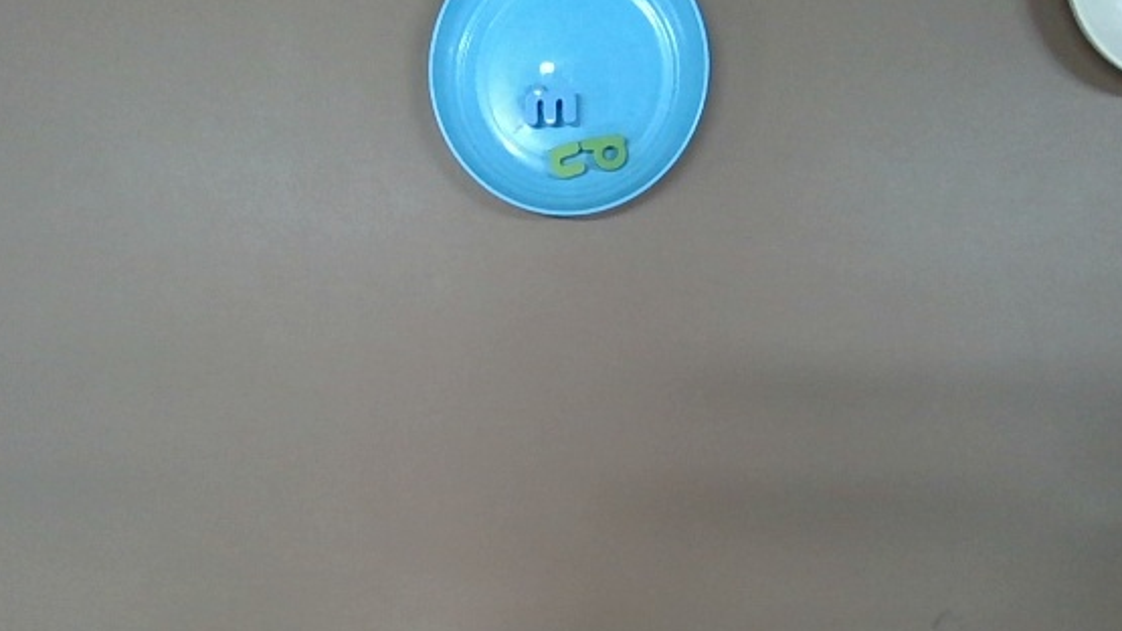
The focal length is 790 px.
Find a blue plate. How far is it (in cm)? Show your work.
Pixel: (569, 77)
Edge pixels: (429, 73), (708, 73)
Span in the image = 708 - 429 = 279 px
Actual span ~ 20.0 cm
Depth = focal length * actual span / span in the image = 790 * 20.0 / 279 = 56.6 cm
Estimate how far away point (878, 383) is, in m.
0.62
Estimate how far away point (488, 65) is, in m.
0.57
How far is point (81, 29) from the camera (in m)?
0.58
